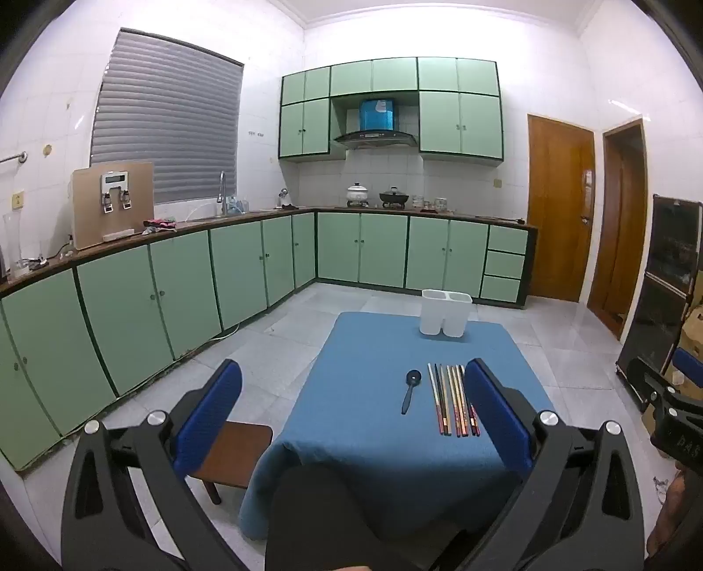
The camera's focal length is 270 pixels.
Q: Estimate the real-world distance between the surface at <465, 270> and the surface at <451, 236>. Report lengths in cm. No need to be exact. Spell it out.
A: Thirty-four centimetres.
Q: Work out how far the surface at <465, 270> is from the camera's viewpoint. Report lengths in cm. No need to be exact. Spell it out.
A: Two hundred thirty-one centimetres.
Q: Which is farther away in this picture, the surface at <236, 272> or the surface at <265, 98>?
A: The surface at <265, 98>.
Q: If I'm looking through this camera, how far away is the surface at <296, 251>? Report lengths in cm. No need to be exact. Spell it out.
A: Two hundred forty-two centimetres.
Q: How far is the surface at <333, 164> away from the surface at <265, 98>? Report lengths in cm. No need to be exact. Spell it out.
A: One hundred fifteen centimetres.
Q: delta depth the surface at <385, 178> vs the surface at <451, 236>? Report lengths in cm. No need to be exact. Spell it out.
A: Fifty-six centimetres.
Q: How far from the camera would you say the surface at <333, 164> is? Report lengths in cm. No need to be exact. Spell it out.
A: Two hundred ninety-eight centimetres.
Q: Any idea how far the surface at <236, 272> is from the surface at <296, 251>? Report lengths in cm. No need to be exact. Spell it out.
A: Seventy-nine centimetres.
